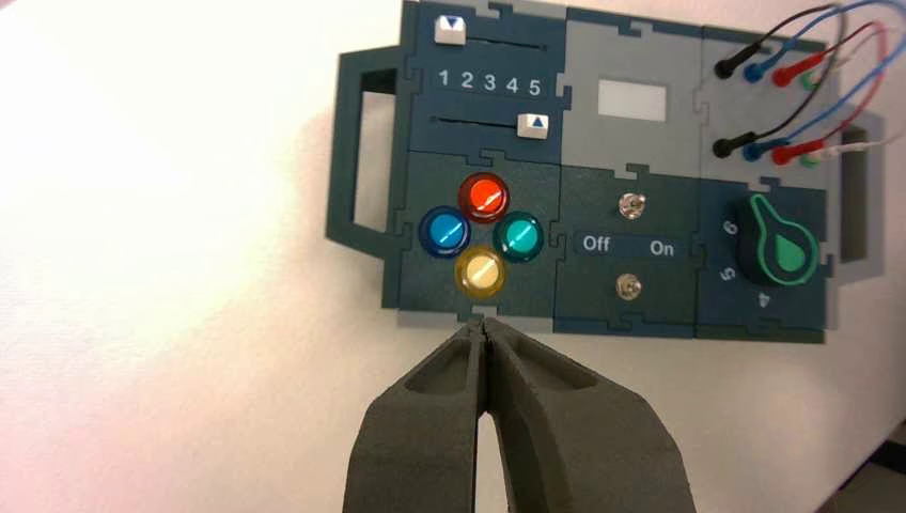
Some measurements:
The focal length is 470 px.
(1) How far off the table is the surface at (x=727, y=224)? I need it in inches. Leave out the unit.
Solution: 3.4
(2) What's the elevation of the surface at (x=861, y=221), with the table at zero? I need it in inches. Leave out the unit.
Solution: 3.3
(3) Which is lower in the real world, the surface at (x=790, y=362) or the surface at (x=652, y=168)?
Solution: surface at (x=790, y=362)
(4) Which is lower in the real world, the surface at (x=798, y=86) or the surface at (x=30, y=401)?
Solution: surface at (x=30, y=401)
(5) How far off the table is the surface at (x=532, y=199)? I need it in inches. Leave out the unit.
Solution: 3.4
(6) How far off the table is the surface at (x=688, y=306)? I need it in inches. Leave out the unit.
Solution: 3.4
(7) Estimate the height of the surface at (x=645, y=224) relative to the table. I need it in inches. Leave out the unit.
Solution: 3.4
